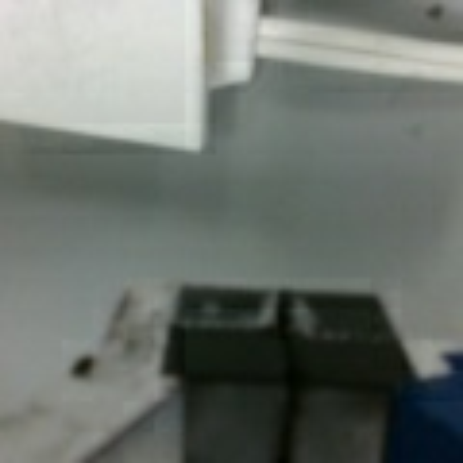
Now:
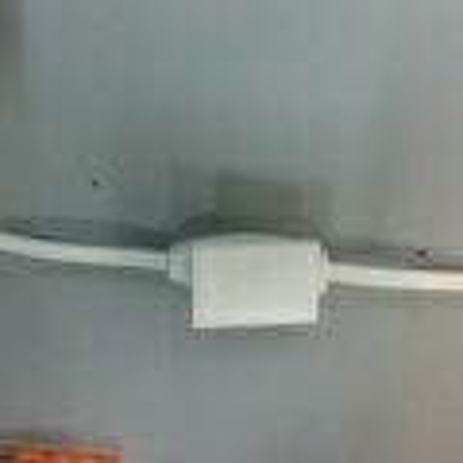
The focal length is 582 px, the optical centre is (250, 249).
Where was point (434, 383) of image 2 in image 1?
[420, 256]
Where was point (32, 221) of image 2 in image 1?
out of view
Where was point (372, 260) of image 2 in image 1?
[337, 23]
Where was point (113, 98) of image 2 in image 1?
out of view
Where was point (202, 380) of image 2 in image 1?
[36, 246]
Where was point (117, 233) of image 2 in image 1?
out of view
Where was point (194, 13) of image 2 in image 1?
out of view
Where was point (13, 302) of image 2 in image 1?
out of view
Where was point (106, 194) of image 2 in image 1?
out of view
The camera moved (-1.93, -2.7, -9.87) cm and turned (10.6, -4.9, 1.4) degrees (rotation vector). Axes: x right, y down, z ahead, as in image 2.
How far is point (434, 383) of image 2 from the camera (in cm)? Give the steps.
In image 1: (420, 256)
Lens distortion: small
Without the rotation = (420, 256) rotated by (-10.6, 4.9, -1.4) degrees = (481, 362)
Shift in x = 481 - 434 = 47 px
Pixels from centre = 481 - 250 = 231 px
Depth = (focal length * move right - pixels from centre * move ahead) / shift = (582 * (-1.93) - 231 * (-9.87)) / 47 = (-1123.26 - (-2279.97)) / 47 = 1156.71 / 47 = 24.6 cm
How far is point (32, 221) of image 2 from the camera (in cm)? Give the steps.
In image 1: out of view, so can't triangulate
Estimated depth ≈ 22.0 cm
